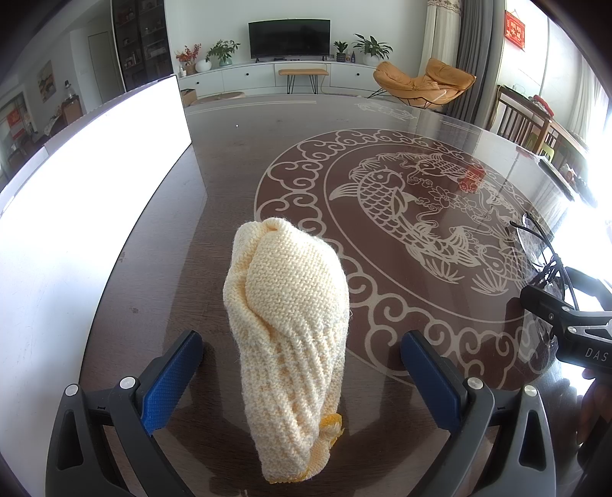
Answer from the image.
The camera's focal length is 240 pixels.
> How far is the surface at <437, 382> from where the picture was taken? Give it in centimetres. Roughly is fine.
Roughly 7 cm from the viewpoint.
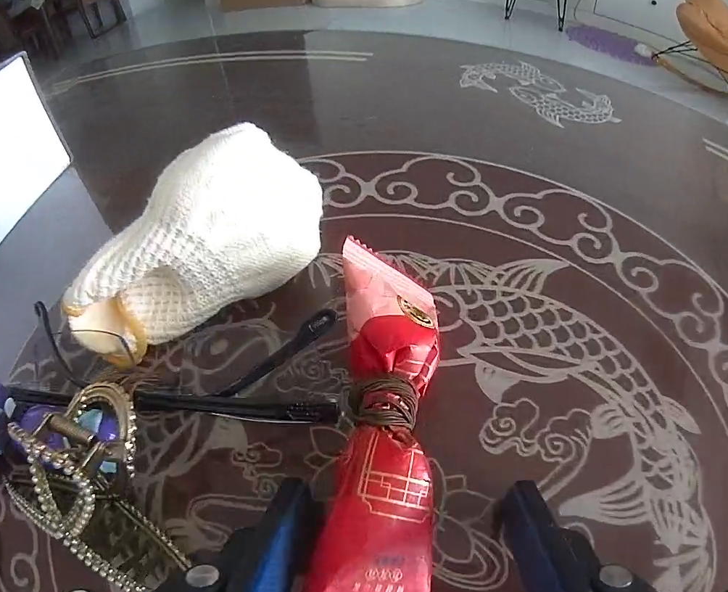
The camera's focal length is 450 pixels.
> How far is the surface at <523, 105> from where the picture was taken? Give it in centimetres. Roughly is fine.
Roughly 25 cm from the viewpoint.
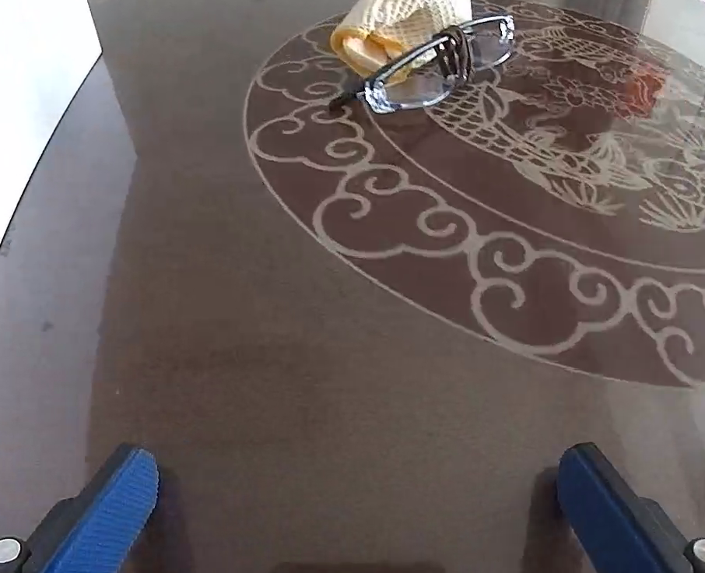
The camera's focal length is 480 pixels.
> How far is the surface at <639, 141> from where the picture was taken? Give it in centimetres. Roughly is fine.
Roughly 20 cm from the viewpoint.
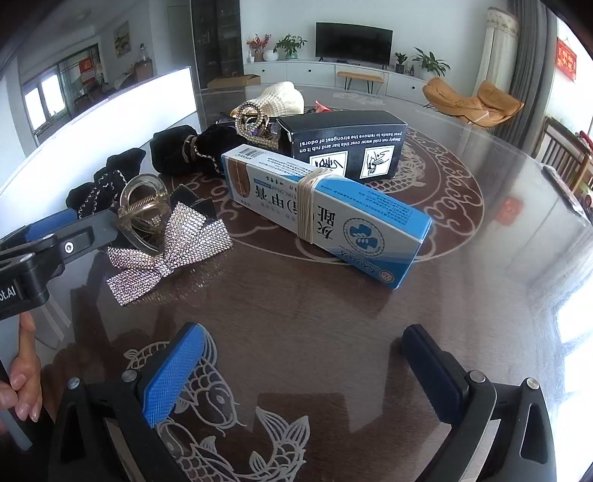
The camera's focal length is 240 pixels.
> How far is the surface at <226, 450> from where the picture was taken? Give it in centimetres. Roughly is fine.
Roughly 7 cm from the viewpoint.
